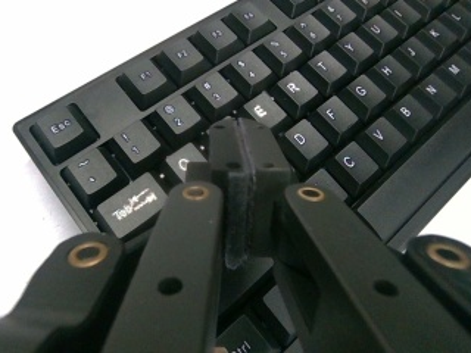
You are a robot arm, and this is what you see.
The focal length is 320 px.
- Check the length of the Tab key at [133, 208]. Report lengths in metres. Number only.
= 0.022
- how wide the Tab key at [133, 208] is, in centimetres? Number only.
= 1.4
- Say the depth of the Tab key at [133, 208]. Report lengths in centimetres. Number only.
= 10.8
